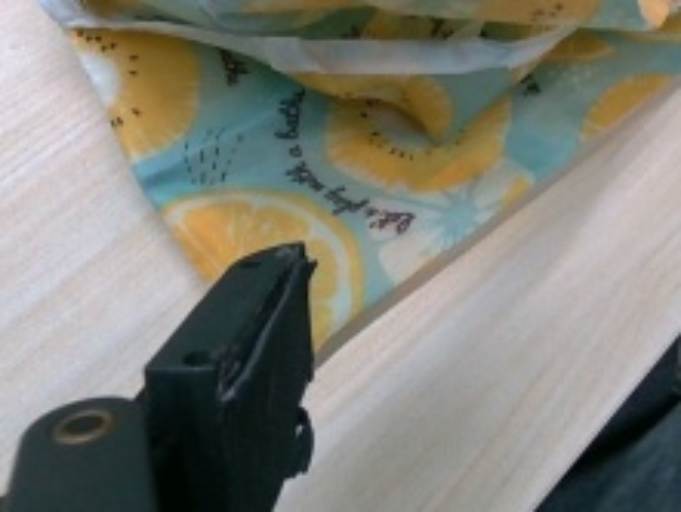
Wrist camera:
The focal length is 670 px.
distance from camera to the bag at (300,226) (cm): 16
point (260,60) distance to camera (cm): 16
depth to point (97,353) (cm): 16
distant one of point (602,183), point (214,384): point (602,183)
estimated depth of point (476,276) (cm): 16
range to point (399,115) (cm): 17
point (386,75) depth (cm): 15
